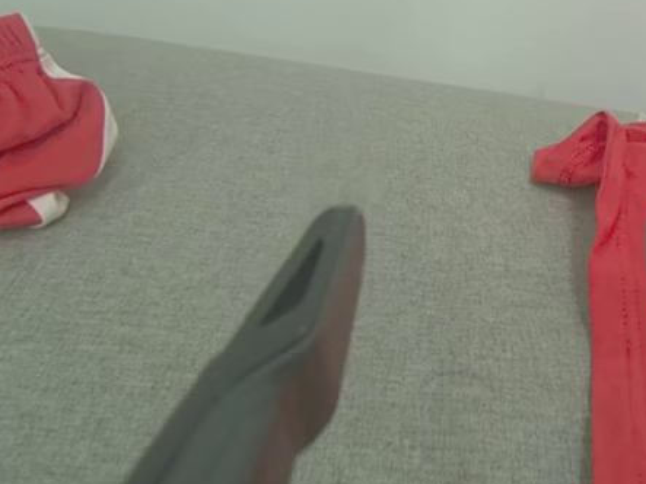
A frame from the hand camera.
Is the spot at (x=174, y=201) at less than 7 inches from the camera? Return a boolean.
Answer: False
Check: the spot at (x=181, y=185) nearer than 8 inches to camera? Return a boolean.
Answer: False
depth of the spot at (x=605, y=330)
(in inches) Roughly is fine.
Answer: 9 inches.
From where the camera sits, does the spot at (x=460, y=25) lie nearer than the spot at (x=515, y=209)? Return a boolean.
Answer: False
